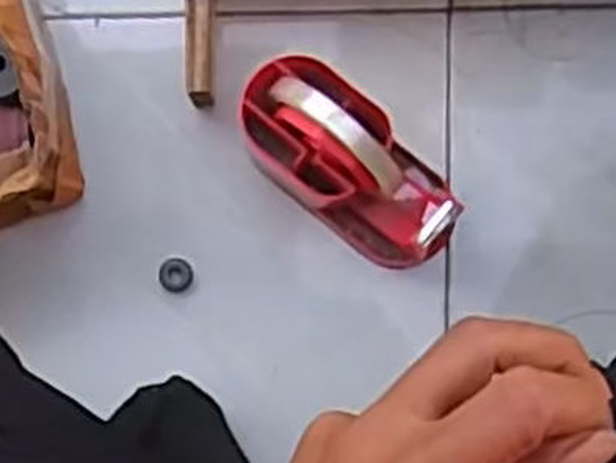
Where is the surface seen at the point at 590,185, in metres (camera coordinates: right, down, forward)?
(0.182, -0.029, 0.752)

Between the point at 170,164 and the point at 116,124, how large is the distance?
46mm

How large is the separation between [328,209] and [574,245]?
0.164m

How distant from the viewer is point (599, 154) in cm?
75.4

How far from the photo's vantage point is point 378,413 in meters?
0.361

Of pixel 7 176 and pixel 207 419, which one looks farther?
pixel 207 419

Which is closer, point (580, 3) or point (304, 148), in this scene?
point (304, 148)

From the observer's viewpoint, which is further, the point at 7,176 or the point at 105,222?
the point at 105,222

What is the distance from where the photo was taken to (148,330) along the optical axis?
72.1 centimetres

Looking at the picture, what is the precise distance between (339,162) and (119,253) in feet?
0.567

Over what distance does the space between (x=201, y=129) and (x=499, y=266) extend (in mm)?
217

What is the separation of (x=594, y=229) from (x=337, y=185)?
180mm

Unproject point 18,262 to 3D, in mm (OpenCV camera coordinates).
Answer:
(-190, 20, 713)

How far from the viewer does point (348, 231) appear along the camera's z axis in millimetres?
724

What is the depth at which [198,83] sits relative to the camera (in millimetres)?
703

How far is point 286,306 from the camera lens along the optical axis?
2.431 feet

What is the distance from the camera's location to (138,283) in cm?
72.5

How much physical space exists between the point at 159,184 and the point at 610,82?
30.1 centimetres

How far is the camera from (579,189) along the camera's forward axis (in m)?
0.751

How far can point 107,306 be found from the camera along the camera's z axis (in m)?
0.717

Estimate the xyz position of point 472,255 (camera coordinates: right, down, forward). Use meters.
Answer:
(0.106, 0.016, 0.739)
